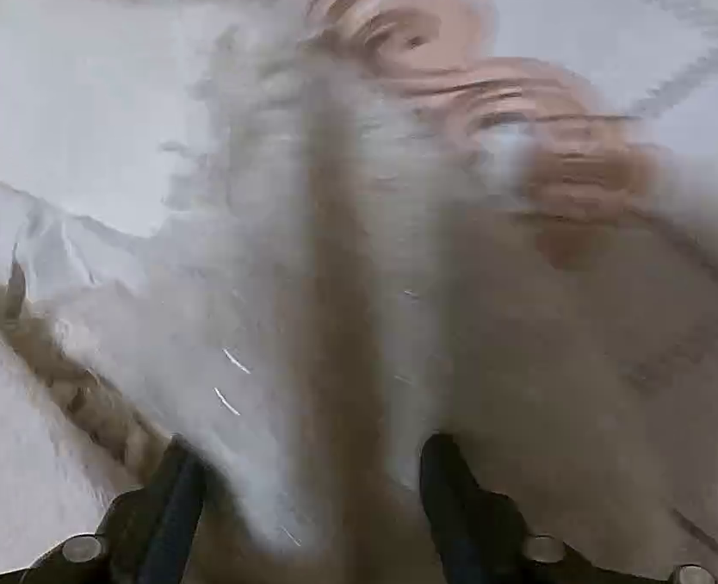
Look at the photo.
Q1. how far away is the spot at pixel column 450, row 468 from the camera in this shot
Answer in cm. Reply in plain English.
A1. In camera coordinates, the spot at pixel column 450, row 468 has a depth of 9.8 centimetres.

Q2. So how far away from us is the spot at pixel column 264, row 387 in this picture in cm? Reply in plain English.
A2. From the lens, the spot at pixel column 264, row 387 is about 10.6 centimetres away.

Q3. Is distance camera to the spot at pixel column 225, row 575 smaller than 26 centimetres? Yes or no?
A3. Yes

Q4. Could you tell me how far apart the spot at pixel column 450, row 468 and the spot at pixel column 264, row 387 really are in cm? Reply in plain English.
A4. The distance separating the spot at pixel column 450, row 468 and the spot at pixel column 264, row 387 is roughly 4.0 centimetres.

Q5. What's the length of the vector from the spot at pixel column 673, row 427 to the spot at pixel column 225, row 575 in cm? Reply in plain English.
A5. The spot at pixel column 225, row 575 lies at a distance from the spot at pixel column 673, row 427 of about 10.7 centimetres.

